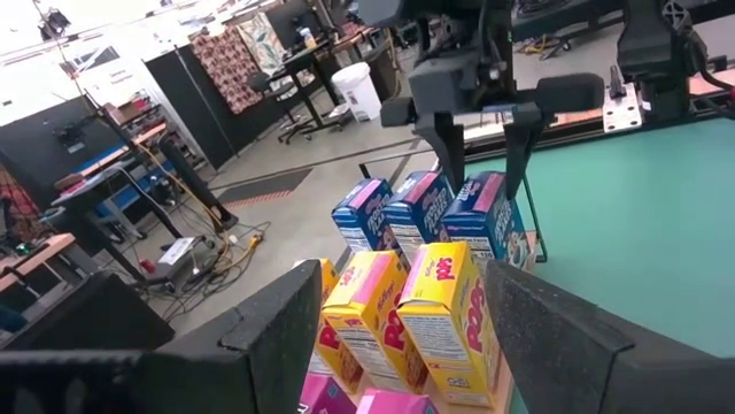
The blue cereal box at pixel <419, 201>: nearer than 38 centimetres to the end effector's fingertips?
Yes
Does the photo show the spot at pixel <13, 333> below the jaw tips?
Yes
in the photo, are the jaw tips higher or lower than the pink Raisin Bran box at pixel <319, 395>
Higher
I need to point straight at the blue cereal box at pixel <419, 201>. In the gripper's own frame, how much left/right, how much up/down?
Right: 3.9 centimetres / down: 6.6 centimetres
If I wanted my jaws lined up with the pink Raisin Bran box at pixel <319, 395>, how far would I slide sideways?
Left: 4.3 centimetres
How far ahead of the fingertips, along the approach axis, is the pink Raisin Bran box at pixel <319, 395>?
8.5 centimetres
